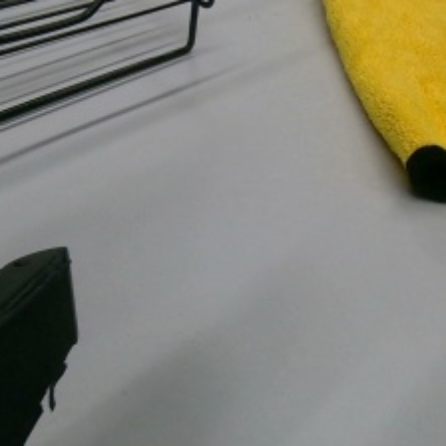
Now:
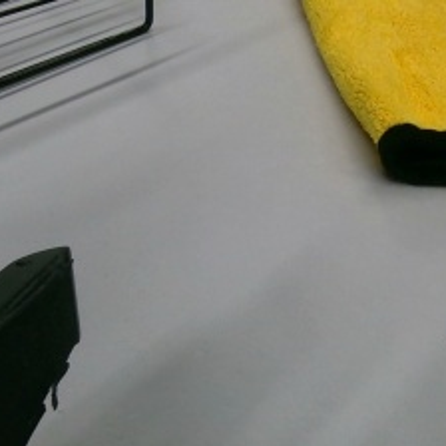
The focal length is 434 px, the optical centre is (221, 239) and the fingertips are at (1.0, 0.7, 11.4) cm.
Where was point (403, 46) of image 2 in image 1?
[426, 74]
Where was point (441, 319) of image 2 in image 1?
[445, 323]
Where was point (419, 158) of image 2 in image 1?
[444, 178]
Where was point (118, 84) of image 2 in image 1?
[162, 101]
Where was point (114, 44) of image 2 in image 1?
[157, 64]
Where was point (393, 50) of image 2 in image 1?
[417, 78]
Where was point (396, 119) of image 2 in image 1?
[424, 141]
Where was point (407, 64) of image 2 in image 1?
[430, 91]
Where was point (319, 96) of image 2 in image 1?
[349, 117]
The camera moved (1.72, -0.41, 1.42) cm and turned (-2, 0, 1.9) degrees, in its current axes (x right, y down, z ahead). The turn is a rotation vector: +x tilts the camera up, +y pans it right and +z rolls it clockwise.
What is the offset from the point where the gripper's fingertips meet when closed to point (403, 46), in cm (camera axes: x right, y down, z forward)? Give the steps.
Match in image 1: (426, 74)
Lens distortion: small
Without the rotation = (426, 74) rotated by (2, 0, -1.9) degrees = (423, 50)
Parallax in x = 423 - 403 = 20 px
Pixels from centre = 423 - 221 = 202 px
Depth = (focal length · move right - pixels from centre · move ahead) / parallax = (434 · 1.72 - 202 · 1.42) / 20 = (746.48 - 286.84) / 20 = 459.64 / 20 = 23.0 cm
Right of the camera ≈ 9.7 cm
Down from the camera ≈ -10.3 cm
Offset = (right, down, depth) - fingertips = (9.7, -10.3, 23.0) - (1.0, 0.7, 11.4) = (8.7, -11.0, 11.6) cm
Between the fingers? no
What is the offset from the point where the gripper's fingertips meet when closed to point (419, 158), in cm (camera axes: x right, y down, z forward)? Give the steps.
Match in image 1: (444, 178)
Lens distortion: small
Without the rotation = (444, 178) rotated by (2, 0, -1.9) degrees = (443, 155)
Parallax in x = 443 - 419 = 24 px
Pixels from centre = 443 - 221 = 222 px
Depth = (focal length · move right - pixels from centre · move ahead) / parallax = (434 · 1.72 - 222 · 1.42) / 24 = (746.48 - 315.24) / 24 = 431.24 / 24 = 18.0 cm
Right of the camera = (x - centre x) · depth / focal length = (419 - 221) · 18.0 / 434 = 8.2 cm
Down from the camera = (y - centre y) · depth / focal length = (158 - 239) · 18.0 / 434 = -3.4 cm
Offset = (right, down, depth) - fingertips = (8.2, -3.4, 18.0) - (1.0, 0.7, 11.4) = (7.2, -4.1, 6.6) cm
Between the fingers? no
